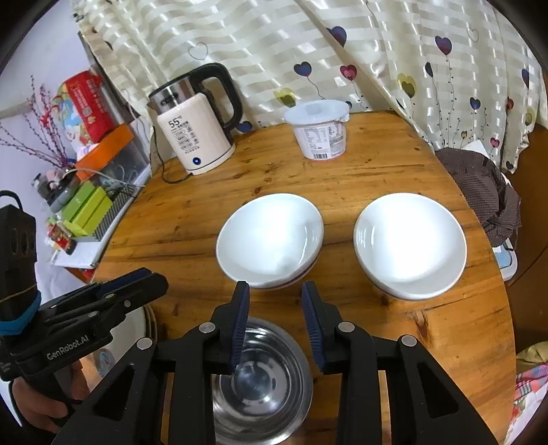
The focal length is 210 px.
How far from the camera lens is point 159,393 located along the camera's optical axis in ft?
0.164

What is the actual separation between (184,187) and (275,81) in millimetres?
377

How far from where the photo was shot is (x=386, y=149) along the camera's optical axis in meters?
0.336

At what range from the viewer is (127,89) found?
0.394m

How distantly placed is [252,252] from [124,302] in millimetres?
146

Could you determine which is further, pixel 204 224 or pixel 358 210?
pixel 204 224

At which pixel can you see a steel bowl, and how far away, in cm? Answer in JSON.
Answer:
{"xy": [263, 383], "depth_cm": 16.9}

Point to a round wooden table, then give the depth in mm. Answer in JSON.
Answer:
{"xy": [359, 177], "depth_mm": 308}

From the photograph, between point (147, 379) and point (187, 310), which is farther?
point (187, 310)

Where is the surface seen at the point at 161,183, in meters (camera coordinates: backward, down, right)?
(-0.533, -0.139, -0.322)

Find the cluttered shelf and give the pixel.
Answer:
(85,192)

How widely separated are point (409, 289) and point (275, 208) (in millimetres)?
161

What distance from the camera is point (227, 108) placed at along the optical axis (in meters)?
0.459

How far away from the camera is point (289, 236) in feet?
0.763

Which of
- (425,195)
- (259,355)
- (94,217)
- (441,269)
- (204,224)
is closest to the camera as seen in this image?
(441,269)

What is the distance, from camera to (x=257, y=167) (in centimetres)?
41.2

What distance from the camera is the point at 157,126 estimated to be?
1.694 ft

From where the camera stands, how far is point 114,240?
1.438 ft

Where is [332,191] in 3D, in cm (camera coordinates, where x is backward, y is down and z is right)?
(-30.6, -6.2, 8.9)

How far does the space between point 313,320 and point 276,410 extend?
0.143 meters

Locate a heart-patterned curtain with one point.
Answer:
(343, 51)
